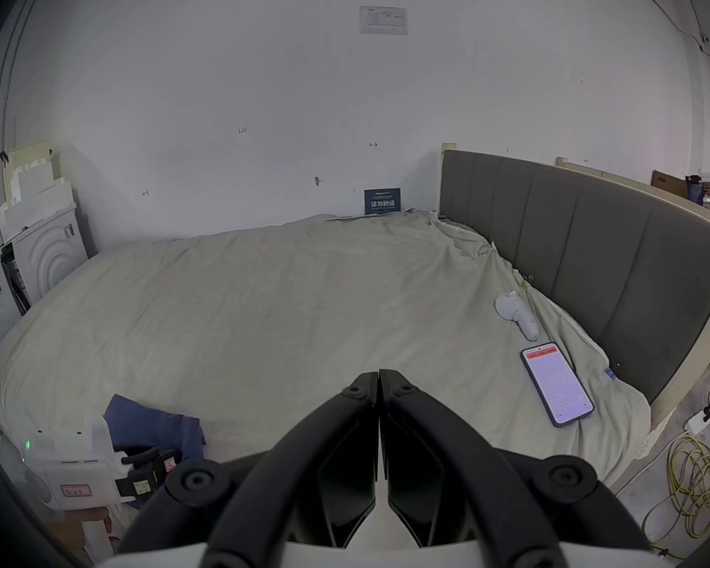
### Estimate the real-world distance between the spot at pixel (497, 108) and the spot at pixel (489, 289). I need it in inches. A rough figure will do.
43 inches

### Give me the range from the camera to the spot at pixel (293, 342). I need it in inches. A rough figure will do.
19 inches

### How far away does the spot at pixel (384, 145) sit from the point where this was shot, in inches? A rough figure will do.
43 inches

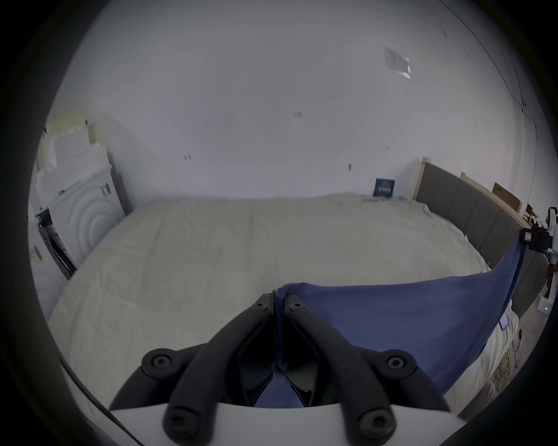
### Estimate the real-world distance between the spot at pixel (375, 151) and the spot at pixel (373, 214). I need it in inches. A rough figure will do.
17 inches

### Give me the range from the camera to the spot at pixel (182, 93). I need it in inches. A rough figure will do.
24 inches

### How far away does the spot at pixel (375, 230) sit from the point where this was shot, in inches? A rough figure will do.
25 inches

